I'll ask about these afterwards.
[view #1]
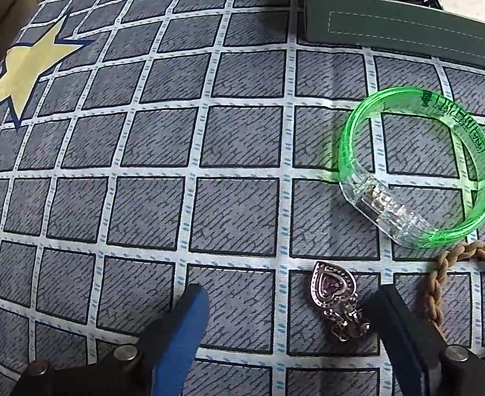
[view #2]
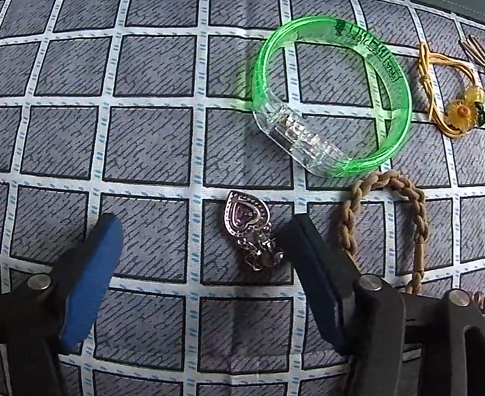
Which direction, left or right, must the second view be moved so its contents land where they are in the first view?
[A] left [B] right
B

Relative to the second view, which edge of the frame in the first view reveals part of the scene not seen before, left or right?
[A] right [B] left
B

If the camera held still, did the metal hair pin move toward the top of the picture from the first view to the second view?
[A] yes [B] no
A

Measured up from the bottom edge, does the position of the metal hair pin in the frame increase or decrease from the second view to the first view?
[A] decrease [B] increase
A

